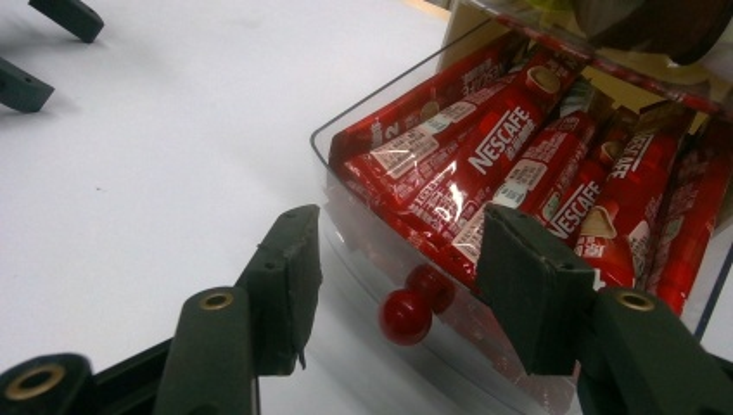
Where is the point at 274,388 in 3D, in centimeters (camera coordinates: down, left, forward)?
(6.7, 3.4, 14.0)

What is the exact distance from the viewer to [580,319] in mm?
69

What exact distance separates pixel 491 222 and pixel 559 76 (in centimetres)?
11.0

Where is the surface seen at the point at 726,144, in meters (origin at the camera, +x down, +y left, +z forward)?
(-0.024, -0.135, 0.139)

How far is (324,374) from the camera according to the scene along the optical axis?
146mm

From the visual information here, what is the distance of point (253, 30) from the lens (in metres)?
0.330

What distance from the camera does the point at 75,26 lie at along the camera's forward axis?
272mm

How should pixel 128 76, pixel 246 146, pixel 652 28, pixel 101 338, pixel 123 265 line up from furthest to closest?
pixel 128 76
pixel 246 146
pixel 123 265
pixel 101 338
pixel 652 28

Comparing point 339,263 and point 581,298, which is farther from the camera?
point 339,263

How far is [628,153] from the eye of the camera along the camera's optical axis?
14.4cm

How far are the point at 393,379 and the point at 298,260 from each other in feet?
0.307

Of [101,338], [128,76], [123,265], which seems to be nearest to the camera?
[101,338]

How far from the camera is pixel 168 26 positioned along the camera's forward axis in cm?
31.5

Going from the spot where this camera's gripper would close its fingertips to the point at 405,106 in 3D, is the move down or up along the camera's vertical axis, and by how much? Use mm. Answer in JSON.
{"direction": "up", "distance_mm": 48}

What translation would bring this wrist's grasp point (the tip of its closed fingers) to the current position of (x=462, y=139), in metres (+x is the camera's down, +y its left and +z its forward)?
(-0.035, -0.029, 0.033)

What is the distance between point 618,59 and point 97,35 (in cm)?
33.7

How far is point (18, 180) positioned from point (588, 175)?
0.267 metres

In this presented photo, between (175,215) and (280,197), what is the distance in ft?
0.174

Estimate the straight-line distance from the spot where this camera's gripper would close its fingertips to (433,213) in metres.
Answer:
0.013

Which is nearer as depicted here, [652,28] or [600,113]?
[652,28]

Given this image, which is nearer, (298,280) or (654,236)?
(298,280)

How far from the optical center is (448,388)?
14.8 centimetres

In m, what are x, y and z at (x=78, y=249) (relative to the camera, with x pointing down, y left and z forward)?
(0.019, 0.129, 0.168)

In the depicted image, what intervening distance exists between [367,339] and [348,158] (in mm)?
79

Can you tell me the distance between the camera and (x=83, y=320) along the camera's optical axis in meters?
0.148

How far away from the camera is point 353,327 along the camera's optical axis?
16.0 centimetres

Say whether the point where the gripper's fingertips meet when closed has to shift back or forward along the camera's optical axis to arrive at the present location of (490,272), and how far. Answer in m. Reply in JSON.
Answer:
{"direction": "back", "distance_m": 0.023}
